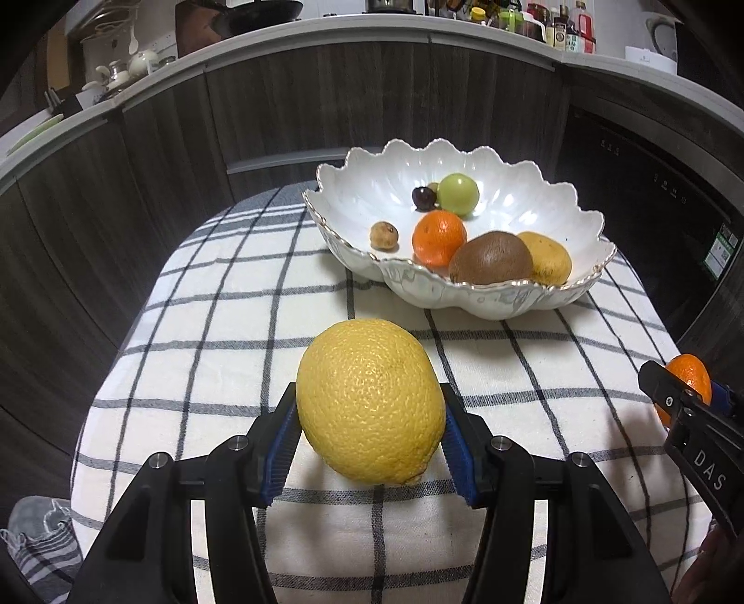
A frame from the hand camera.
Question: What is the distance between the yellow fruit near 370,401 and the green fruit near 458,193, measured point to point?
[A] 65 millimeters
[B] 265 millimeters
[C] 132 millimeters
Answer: [B] 265 millimeters

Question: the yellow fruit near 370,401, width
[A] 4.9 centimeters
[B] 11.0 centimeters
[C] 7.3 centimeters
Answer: [A] 4.9 centimeters

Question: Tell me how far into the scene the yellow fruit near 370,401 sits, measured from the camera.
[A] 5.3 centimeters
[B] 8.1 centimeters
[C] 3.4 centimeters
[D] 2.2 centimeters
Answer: [B] 8.1 centimeters

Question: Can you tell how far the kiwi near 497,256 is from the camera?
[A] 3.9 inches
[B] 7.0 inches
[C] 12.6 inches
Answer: [B] 7.0 inches

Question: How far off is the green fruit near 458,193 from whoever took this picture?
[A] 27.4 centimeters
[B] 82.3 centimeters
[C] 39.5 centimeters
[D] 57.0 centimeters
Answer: [A] 27.4 centimeters

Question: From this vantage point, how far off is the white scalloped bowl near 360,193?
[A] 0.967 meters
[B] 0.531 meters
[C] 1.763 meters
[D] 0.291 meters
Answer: [D] 0.291 meters

